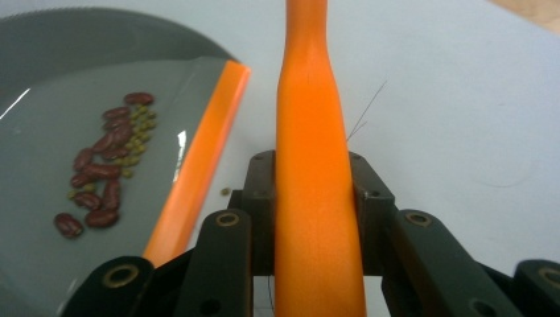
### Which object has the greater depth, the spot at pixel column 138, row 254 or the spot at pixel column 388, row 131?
The spot at pixel column 388, row 131 is further away.

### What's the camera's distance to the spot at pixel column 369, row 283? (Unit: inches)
Its depth is about 4.9 inches.

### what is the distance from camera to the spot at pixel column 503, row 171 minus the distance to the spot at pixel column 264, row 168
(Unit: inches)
2.9 inches.

